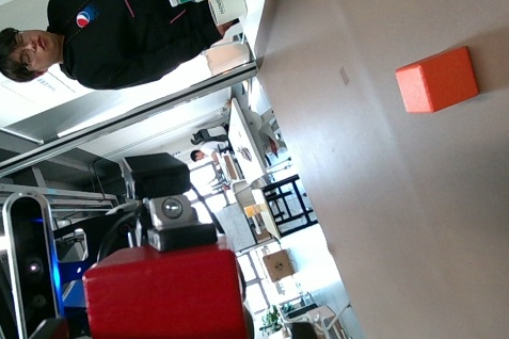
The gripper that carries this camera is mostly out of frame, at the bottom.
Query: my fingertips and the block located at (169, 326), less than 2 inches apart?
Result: Yes
